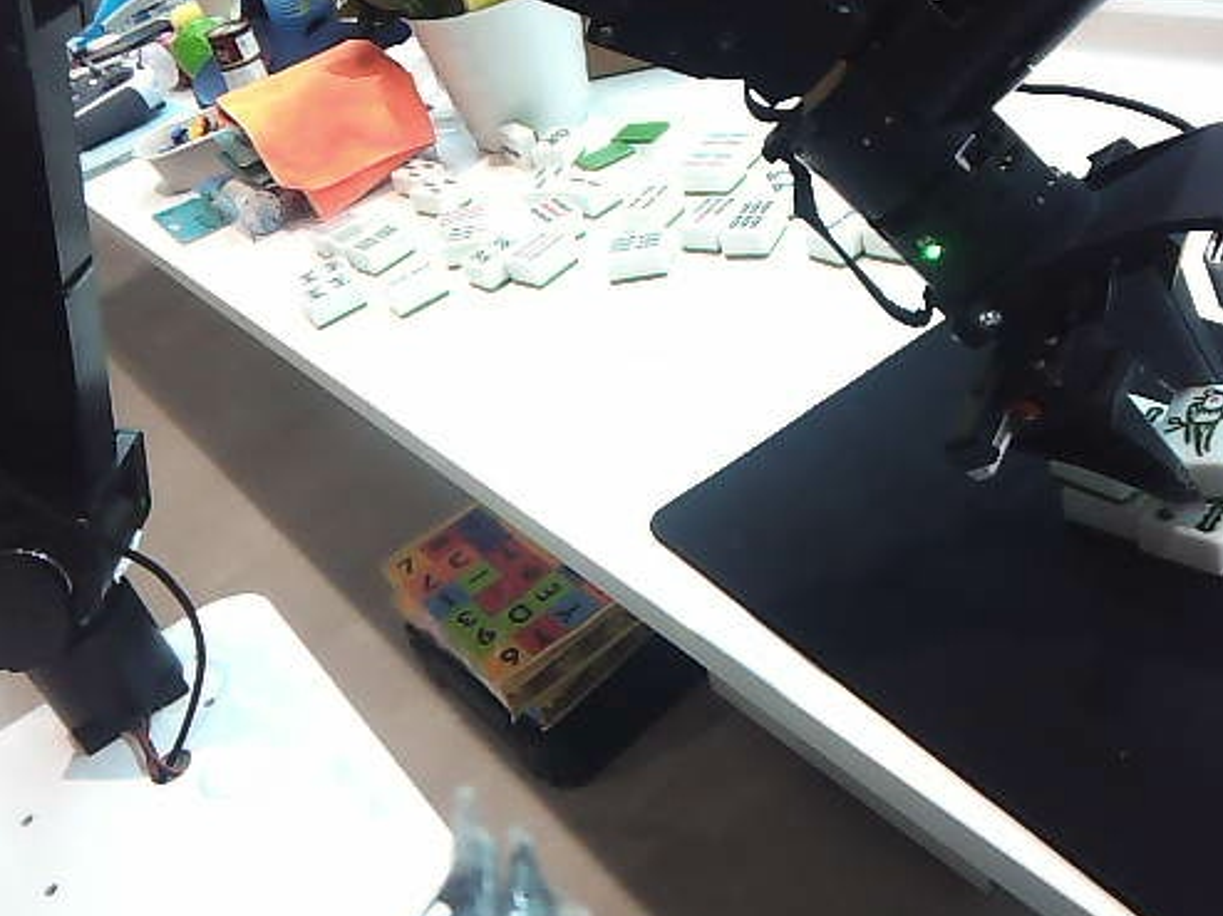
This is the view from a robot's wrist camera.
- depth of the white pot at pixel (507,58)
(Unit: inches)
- Depth: 38.8 inches.
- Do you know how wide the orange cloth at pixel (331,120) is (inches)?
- Somewhere near 6.1 inches.
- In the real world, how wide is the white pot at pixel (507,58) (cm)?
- roughly 12.8 centimeters
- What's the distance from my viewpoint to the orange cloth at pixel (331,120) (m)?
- I'd say 1.022 meters.
